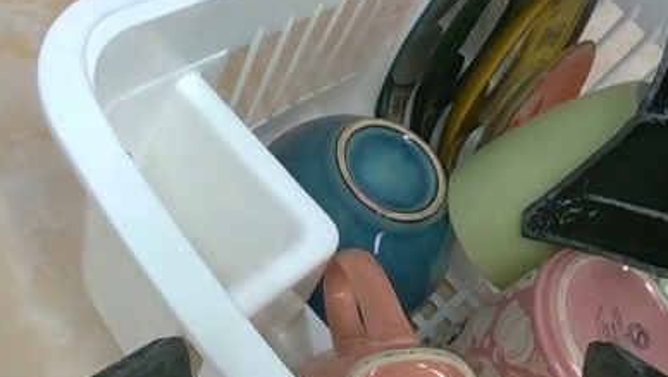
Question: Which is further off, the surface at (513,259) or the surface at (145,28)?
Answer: The surface at (513,259).

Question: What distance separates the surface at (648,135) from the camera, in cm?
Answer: ~28.5 centimeters.

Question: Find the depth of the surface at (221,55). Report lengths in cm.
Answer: ~32.3 centimeters.

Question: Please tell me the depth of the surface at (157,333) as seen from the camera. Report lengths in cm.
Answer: ~29.4 centimeters.

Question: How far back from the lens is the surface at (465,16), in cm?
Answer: ~38.1 centimeters.

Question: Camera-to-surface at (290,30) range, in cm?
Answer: ~35.5 centimeters.

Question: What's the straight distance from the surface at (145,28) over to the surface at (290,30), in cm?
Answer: ~9.8 centimeters.

